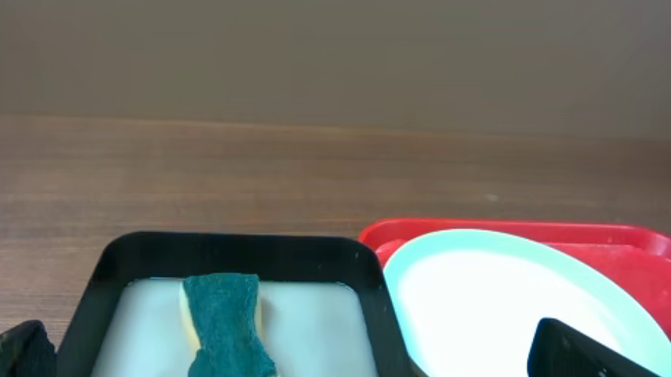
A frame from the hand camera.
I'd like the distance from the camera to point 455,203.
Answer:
Approximately 0.496m
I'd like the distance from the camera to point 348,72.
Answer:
Approximately 0.597m
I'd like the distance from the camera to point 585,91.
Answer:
Approximately 0.658m
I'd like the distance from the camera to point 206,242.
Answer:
Approximately 0.333m
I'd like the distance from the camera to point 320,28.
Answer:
Approximately 0.564m
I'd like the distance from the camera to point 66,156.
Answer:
Approximately 0.487m
